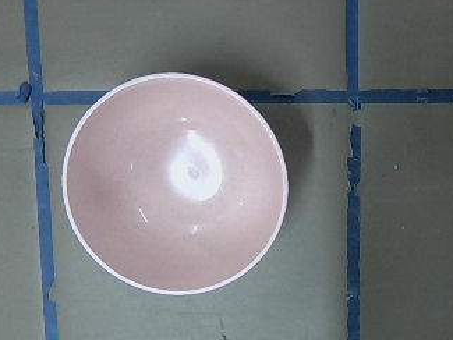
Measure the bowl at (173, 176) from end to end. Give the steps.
Actual size ≈ 14.8 cm
Endpoints: (66, 205), (283, 162)
Apparent size = sqrt((283 - 66)^2 + (205 - 162)^2) = 221 px
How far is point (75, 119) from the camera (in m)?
0.491
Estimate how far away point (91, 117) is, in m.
0.426
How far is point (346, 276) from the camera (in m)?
0.512
